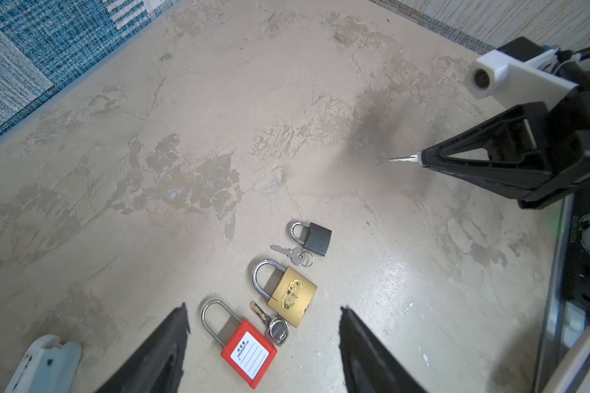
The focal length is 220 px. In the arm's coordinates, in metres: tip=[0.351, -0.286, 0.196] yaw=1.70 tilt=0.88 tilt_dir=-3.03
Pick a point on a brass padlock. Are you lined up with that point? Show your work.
Brass padlock: at (291, 297)
Spot straight below the gripper: (258, 307)
Gap right in the image ≈ 0.038 m
Gap up in the image ≈ 0.009 m
Image right, in the arm's axes = (cos(yaw), sin(yaw)) = (cos(1.70), sin(1.70)) = (-0.129, 0.992)
Image up, in the arm's axes = (-sin(yaw), cos(yaw)) = (-0.992, -0.129)
Move = gap right * image right + gap up * image up = 0.038 * (-0.129, 0.992) + 0.009 * (-0.992, -0.129) = (-0.014, 0.037) m
Goal = tip + move = (0.351, -0.286) + (-0.014, 0.037) = (0.337, -0.249) m
Distance to move = sqrt((-0.014)^2 + 0.037^2) = 0.040 m
Lined up (within 0.02 m)? 0.040 >= 0.02, so no
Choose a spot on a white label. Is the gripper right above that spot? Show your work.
White label: at (250, 357)
Spot straight below the gripper: (258, 307)
Gap right in the image ≈ -0.008 m
Gap up in the image ≈ -0.041 m
Image right, in the arm's axes = (cos(yaw), sin(yaw)) = (cos(1.70), sin(1.70)) = (-0.129, 0.992)
Image up, in the arm's axes = (-sin(yaw), cos(yaw)) = (-0.992, -0.129)
Move = gap right * image right + gap up * image up = -0.008 * (-0.129, 0.992) + (-0.041) * (-0.992, -0.129) = (0.042, -0.003) m
Goal = tip + move = (0.351, -0.286) + (0.042, -0.003) = (0.393, -0.289) m
Distance to move = sqrt(0.042^2 + (-0.003)^2) = 0.042 m
Lined up (within 0.02 m)? 0.042 >= 0.02, so no
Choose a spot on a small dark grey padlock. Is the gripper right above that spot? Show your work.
Small dark grey padlock: at (318, 236)
Spot straight below the gripper: (258, 307)
Gap right in the image ≈ 0.074 m
Gap up in the image ≈ 0.073 m
Image right, in the arm's axes = (cos(yaw), sin(yaw)) = (cos(1.70), sin(1.70)) = (-0.129, 0.992)
Image up, in the arm's axes = (-sin(yaw), cos(yaw)) = (-0.992, -0.129)
Move = gap right * image right + gap up * image up = 0.074 * (-0.129, 0.992) + 0.073 * (-0.992, -0.129) = (-0.082, 0.064) m
Goal = tip + move = (0.351, -0.286) + (-0.082, 0.064) = (0.269, -0.222) m
Distance to move = sqrt((-0.082)^2 + 0.064^2) = 0.104 m
Lined up (within 0.02 m)? 0.104 >= 0.02, so no
